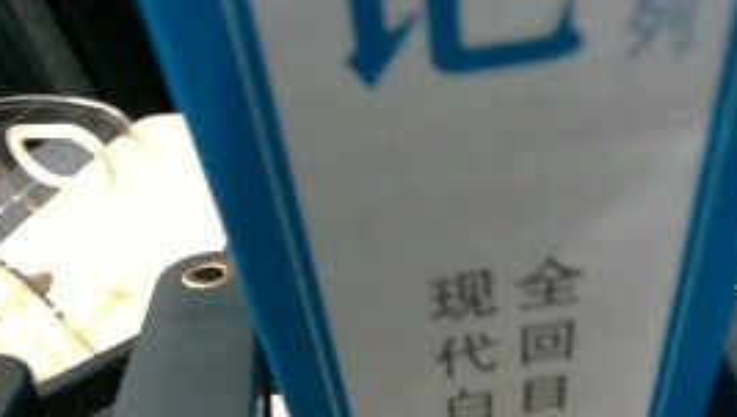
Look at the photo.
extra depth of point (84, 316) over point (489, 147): 35.1 cm
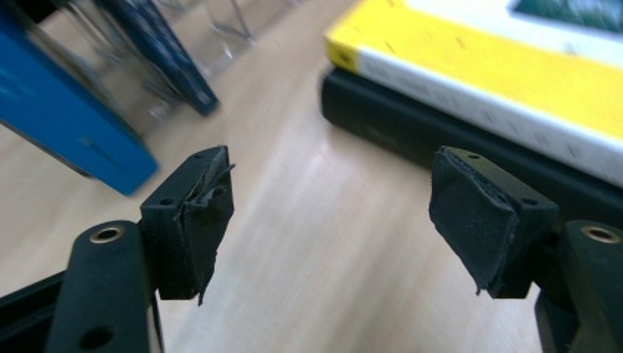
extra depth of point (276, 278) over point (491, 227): 8.5 cm
